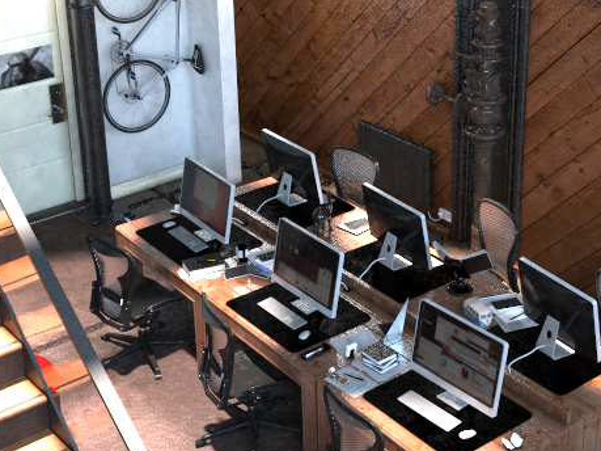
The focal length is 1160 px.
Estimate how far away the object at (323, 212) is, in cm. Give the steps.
Edge pixels: (322, 191), (321, 237)
Actual size ≈ 36.2 cm
Apparent size = √((322 - 321)² + (237 - 191)²) = 46 px
Distance from the camera = focal length · actual size / apparent size = 1160 · 36.2 / 46 = 912.9 cm
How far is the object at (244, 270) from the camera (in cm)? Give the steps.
Edge pixels: (223, 272), (271, 270)
Actual size ≈ 35.4 cm
Apparent size = √((271 - 223)² + (272 - 270)²) = 48 px
Distance from the camera = focal length · actual size / apparent size = 1160 · 35.4 / 48 = 855.5 cm
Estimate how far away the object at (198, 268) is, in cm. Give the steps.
Edge pixels: (177, 272), (225, 265)
Actual size ≈ 36.3 cm
Apparent size = √((225 - 177)² + (272 - 265)²) = 49 px
Distance from the camera = focal length · actual size / apparent size = 1160 · 36.3 / 49 = 859.3 cm
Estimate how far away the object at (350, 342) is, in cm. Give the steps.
Edge pixels: (335, 350), (372, 331)
Actual size ≈ 27.6 cm
Apparent size = √((372 - 335)² + (350 - 331)²) = 42 px
Distance from the camera = focal length · actual size / apparent size = 1160 · 27.6 / 42 = 762.3 cm
